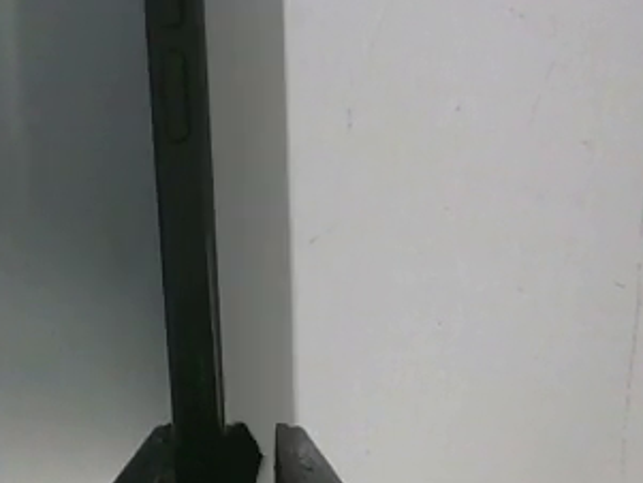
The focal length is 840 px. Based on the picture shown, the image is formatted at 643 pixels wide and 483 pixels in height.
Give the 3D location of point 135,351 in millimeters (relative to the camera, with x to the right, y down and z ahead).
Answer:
(-38, 22, 166)

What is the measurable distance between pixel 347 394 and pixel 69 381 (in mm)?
69

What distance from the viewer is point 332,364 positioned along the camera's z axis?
0.642 feet

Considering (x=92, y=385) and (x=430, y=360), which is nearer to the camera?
(x=92, y=385)

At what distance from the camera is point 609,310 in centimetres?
25.1

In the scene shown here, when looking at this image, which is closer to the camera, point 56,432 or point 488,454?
point 56,432

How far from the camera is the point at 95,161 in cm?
15.8

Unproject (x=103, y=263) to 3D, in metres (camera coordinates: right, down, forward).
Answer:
(-0.043, 0.004, 0.161)

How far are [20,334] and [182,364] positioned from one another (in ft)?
0.190

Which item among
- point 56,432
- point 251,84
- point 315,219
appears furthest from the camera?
point 315,219

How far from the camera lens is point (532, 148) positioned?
0.225 m

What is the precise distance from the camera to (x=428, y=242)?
0.209m

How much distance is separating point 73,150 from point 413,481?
0.122 metres

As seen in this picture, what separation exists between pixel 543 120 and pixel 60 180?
130mm

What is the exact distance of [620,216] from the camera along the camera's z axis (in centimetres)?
24.9

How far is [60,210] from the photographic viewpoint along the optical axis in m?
0.155

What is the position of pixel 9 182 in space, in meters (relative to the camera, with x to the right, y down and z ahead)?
(-0.057, -0.011, 0.149)

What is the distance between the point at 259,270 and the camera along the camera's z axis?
14.4 centimetres

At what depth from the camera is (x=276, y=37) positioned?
0.168 m

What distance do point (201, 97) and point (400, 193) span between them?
10.3 cm

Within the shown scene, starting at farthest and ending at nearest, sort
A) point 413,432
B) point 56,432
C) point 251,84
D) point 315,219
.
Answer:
point 413,432, point 315,219, point 56,432, point 251,84

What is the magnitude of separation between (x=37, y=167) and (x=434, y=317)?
4.17 inches

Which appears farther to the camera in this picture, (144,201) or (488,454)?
(488,454)
